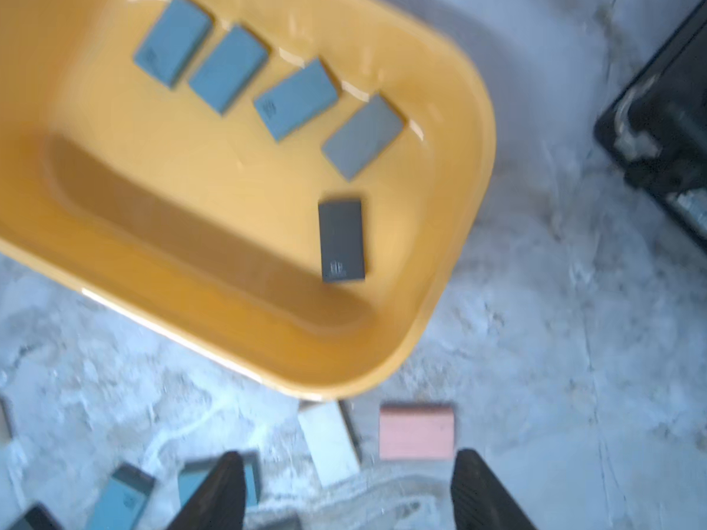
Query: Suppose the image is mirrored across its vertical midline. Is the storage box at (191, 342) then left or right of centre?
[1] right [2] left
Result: 1
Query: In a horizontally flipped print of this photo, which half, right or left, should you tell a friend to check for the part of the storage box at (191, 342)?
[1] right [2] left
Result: 1
